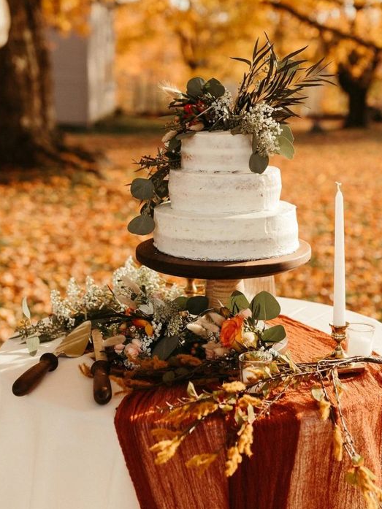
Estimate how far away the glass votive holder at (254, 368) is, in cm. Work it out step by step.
Edges: (254, 350), (254, 384)
Real span parallel to the image plane ≈ 12.0 cm
Span in the image = 384 − 350 = 34 px
Focal length ≈ 690 px
Depth = focal length × real span / span in the image = 690 × 12.0 / 34 = 243.5 cm
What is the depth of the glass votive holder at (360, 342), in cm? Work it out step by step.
Edges: (360, 323), (360, 357)
Real span parallel to the image plane ≈ 13.5 cm
Span in the image = 357 − 323 = 34 px
Depth = focal length × real span / span in the image = 690 × 13.5 / 34 = 274.0 cm
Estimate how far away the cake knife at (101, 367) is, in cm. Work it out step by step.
Edges: (95, 328), (104, 405)
Real span parallel to the image plane ≈ 28.9 cm
Span in the image = √((104 − 95)² + (405 − 328)²) = 78 px
Depth = focal length × real span / span in the image = 690 × 28.9 / 78 = 255.7 cm
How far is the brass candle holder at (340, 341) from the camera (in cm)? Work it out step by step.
Edges: (339, 325), (339, 359)
Real span parallel to the image plane ≈ 13.1 cm
Span in the image = 359 − 325 = 34 px
Depth = focal length × real span / span in the image = 690 × 13.1 / 34 = 265.9 cm
